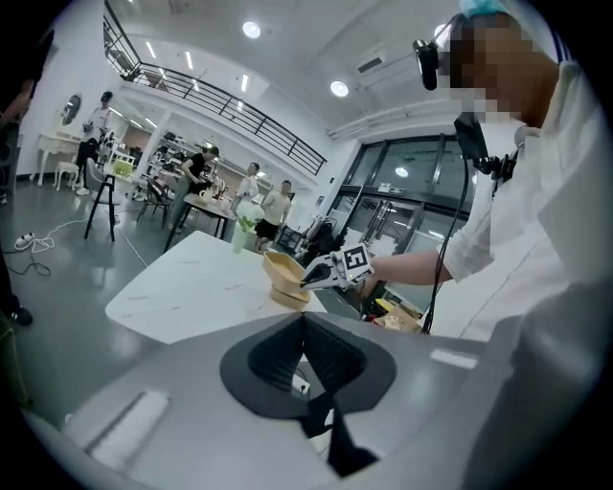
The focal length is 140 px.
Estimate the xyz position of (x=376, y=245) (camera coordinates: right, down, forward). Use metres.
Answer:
(1.591, 0.076, 2.923)

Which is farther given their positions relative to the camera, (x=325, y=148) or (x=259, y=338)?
(x=325, y=148)

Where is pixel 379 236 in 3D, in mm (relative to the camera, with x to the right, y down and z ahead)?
(1665, -112, 2929)

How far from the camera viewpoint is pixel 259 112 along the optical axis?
3310 millimetres

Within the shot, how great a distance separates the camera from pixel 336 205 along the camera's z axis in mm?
4316

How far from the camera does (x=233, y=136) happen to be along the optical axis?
131.75 inches

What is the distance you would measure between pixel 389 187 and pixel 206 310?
12.357ft

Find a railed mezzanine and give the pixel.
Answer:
(221,97)

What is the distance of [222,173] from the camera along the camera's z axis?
4.047m

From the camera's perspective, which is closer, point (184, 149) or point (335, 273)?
point (335, 273)

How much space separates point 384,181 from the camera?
3216 millimetres

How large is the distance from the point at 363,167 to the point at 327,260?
455.3 cm

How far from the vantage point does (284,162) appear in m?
4.243

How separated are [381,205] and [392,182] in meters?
0.666

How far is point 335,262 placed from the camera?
1.268 feet

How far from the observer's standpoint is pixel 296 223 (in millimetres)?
4969

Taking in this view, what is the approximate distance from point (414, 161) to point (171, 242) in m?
4.988

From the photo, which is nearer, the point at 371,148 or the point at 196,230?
the point at 196,230
